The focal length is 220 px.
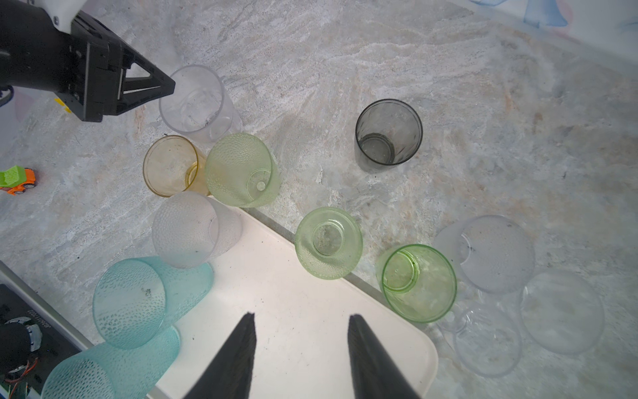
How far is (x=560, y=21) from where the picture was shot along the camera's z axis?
1.083 ft

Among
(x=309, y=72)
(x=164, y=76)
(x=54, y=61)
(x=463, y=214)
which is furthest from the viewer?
(x=309, y=72)

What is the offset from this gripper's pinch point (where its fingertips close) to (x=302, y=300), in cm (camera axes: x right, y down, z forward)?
(0.1, 8.2, 21.8)

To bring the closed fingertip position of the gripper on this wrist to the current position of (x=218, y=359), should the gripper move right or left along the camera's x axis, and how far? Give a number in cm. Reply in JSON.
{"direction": "left", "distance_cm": 2.5}

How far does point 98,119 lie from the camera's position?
20.6 cm

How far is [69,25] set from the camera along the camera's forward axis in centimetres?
17.8

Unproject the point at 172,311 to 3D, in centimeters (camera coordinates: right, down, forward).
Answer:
(-13.1, 10.6, 22.7)

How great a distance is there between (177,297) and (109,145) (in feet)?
0.998

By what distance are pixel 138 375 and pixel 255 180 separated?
0.236 m

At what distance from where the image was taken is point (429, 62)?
340 millimetres

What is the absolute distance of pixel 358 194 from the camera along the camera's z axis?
327mm

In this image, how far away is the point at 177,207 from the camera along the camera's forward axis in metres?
0.241

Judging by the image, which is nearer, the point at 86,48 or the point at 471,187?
the point at 86,48

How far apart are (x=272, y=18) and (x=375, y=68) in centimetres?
19.2

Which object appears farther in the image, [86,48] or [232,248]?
[232,248]

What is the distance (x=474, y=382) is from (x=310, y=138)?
373mm

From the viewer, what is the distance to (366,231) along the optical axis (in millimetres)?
320

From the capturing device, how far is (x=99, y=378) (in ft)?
0.685

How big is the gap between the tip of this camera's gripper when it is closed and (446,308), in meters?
0.204

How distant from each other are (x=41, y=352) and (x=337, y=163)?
515 mm

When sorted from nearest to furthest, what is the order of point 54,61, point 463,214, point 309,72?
1. point 54,61
2. point 463,214
3. point 309,72

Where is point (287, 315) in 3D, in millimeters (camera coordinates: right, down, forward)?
(-21, 151, 312)

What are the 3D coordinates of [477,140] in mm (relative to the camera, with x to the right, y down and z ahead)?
(250, -78, 318)

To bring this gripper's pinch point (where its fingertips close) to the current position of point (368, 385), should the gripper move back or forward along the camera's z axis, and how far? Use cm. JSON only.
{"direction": "back", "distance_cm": 2.5}

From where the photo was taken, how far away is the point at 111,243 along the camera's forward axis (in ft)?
1.170

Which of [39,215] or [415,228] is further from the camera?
[39,215]

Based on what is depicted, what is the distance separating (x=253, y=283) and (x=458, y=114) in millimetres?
376
